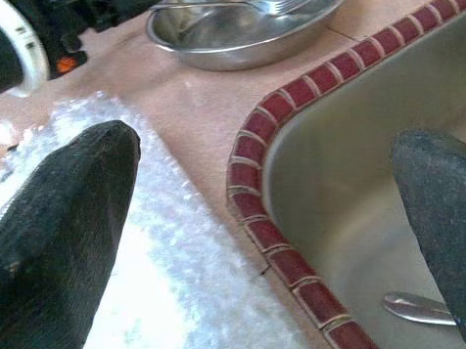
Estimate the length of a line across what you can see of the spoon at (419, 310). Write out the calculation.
Actual size: about 2.0 cm
Endpoints: (416, 323), (423, 296)
Apparent size = sqrt((423 - 416)^2 + (323 - 296)^2) = 28 px
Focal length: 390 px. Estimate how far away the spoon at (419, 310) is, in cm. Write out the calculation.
Distance from the camera = focal length * actual size / apparent size = 390 * 2.0 / 28 = 27.9 cm
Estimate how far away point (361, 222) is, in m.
0.328
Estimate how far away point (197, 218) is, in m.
0.155
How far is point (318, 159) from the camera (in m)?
0.274
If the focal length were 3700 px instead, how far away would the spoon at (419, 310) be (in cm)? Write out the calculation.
Distance from the camera = focal length * actual size / apparent size = 3700 * 2.0 / 28 = 264.3 cm
